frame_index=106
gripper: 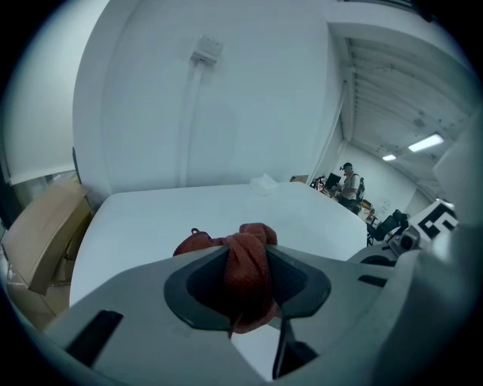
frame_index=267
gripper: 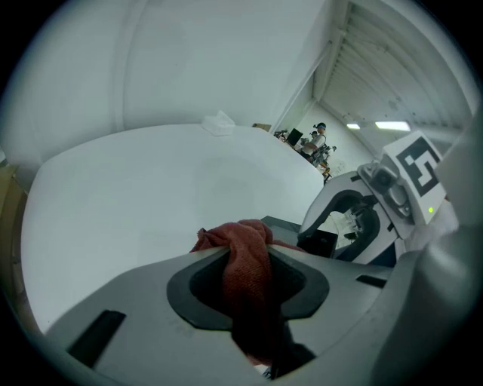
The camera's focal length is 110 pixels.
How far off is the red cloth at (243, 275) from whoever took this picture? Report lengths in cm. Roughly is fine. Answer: 7 cm.
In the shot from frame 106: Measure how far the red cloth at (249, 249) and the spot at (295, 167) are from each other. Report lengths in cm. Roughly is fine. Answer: 121 cm.
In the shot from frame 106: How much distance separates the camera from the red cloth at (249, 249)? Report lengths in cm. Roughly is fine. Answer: 8 cm.
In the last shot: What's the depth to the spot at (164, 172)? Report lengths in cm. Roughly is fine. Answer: 21 cm.
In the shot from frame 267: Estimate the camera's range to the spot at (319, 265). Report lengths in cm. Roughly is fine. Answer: 6 cm.
